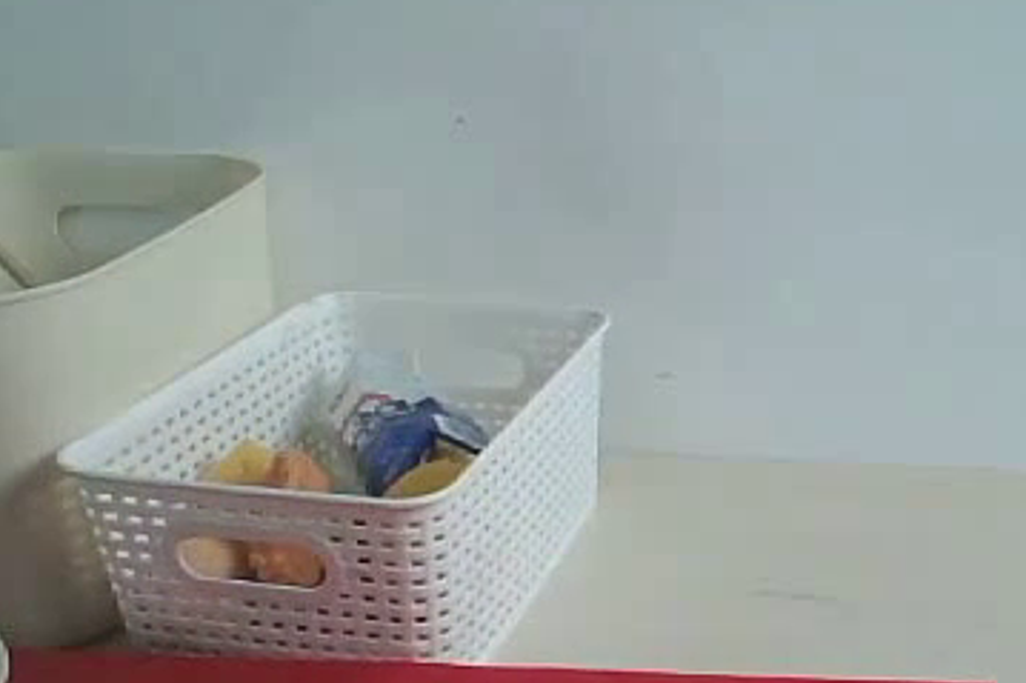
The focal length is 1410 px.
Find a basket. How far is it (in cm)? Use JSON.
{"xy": [427, 578], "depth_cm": 47.9}
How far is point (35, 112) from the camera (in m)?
0.681
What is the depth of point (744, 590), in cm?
58.5
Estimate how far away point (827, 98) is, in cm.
61.1
